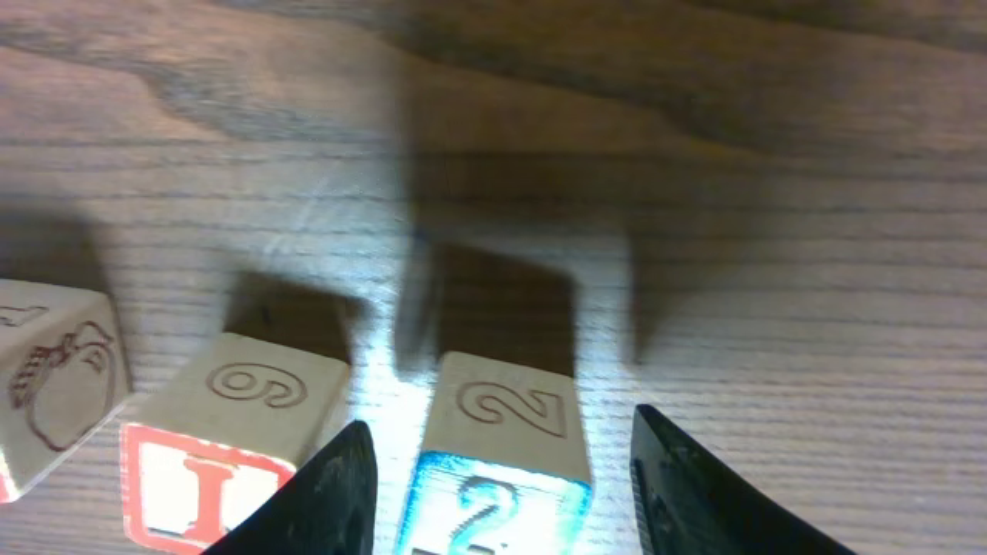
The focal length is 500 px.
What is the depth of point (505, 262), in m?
0.099
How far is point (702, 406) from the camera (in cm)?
11.0
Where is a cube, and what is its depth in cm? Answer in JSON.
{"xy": [64, 364], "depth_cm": 9.6}
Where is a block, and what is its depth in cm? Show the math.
Position in the image: (501, 483)
Edges: (421, 451), (590, 489)
Span in pixels = sqrt((590 - 421)^2 + (489 - 451)^2) = 173 px
Real span: about 2.8 cm
Distance = focal length * real span / span in pixels = 500 * 2.8 / 173 = 8.1 cm
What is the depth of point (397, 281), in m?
0.102
